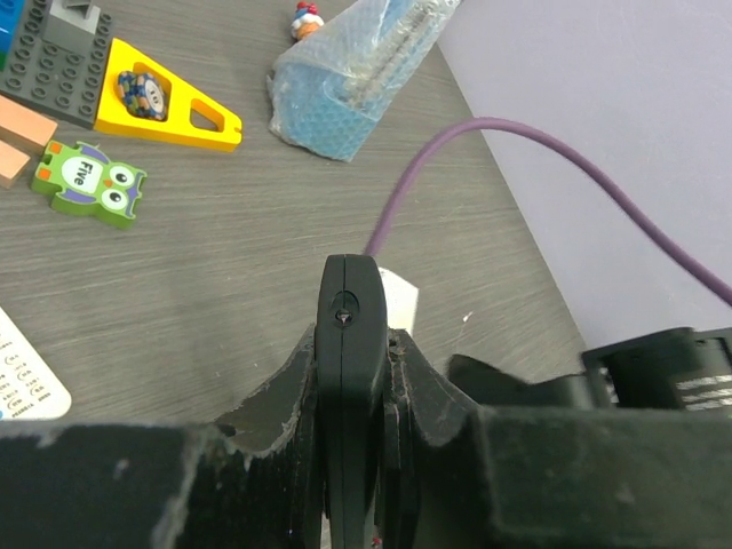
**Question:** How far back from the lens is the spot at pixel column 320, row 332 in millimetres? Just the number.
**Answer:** 98

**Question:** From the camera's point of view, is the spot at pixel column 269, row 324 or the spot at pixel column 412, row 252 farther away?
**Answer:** spot at pixel column 412, row 252

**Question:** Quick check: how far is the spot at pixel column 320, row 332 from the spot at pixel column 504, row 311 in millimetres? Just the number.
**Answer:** 630

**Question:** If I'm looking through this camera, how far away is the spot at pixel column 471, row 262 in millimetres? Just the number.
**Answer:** 689

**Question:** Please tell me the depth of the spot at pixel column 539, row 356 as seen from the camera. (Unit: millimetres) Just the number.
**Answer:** 703

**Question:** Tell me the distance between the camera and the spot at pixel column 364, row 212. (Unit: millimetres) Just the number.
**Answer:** 583

